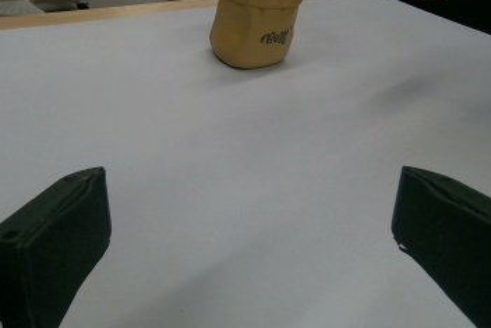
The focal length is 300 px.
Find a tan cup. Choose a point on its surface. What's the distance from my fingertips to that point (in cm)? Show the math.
Where the fingertips would meet: at (245, 180), depth ≈ 11.4 cm
Tan cup: at (250, 36), depth ≈ 28.0 cm
Ahead = object depth - fingertip depth = 28.0 - 11.4 = 16.6 cm
Right of the fingertips ≈ 1.9 cm
Down from the fingertips ≈ -12.2 cm
Distance = sqrt(ahead^2 + right^2 + down^2) = sqrt(16.6^2 + 1.9^2 + (-12.2)^2) = 20.7 cm
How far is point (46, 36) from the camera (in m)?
0.31
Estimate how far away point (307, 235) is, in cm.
17.1
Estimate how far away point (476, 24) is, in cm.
54.9
